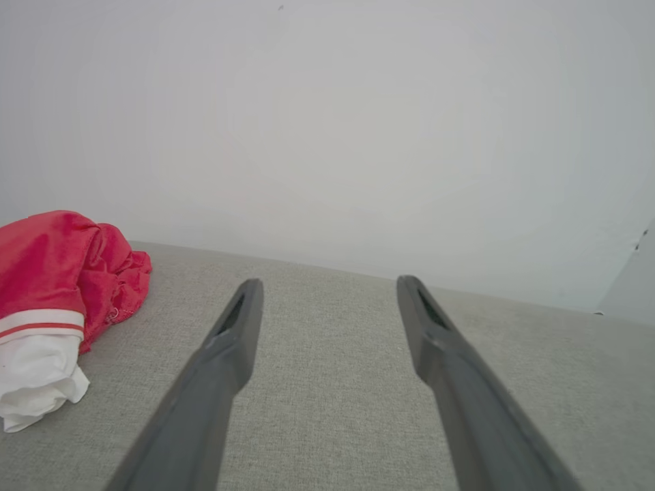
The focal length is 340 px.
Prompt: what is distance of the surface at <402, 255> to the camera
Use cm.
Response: 66.4 cm

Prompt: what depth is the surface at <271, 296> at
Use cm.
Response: 39.6 cm

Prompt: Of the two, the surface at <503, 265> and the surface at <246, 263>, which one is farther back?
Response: the surface at <503, 265>

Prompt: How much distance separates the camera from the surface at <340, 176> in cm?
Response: 59.0 cm

